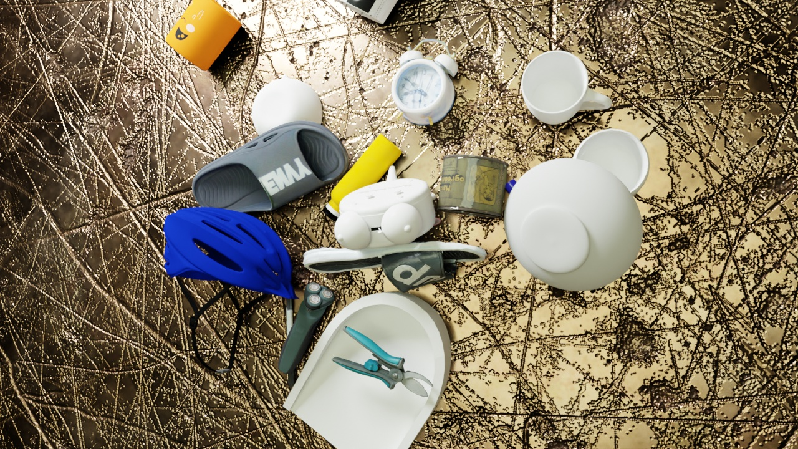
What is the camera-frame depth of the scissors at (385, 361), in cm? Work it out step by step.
Edges: (343, 327), (427, 395)
Physical size parallel to the image plane ≈ 15.0 cm
Size in the image = √((427 - 343)² + (395 - 327)²) = 108 px
Focal length ≈ 570 px
Distance from the camera = focal length · physical size / size in the image = 570 · 15.0 / 108 = 79.2 cm
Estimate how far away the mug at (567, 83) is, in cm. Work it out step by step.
Edges: (523, 72), (611, 104)
Physical size parallel to the image plane ≈ 12.4 cm
Size in the image = √((611 - 523)² + (104 - 72)²) = 94 px
Distance from the camera = focal length · physical size / size in the image = 570 · 12.4 / 94 = 75.2 cm
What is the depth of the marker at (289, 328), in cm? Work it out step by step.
Edges: (288, 299), (289, 387)
Physical size parallel to the image plane ≈ 13.7 cm
Size in the image = √((289 - 288)² + (387 - 299)²) = 88 px
Distance from the camera = focal length · physical size / size in the image = 570 · 13.7 / 88 = 88.7 cm
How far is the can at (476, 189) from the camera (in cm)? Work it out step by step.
Edges: (439, 182), (505, 191)
Physical size parallel to the image plane ≈ 9.0 cm
Size in the image = √((505 - 439)² + (191 - 182)²) = 67 px
Distance from the camera = focal length · physical size / size in the image = 570 · 9.0 / 67 = 76.6 cm
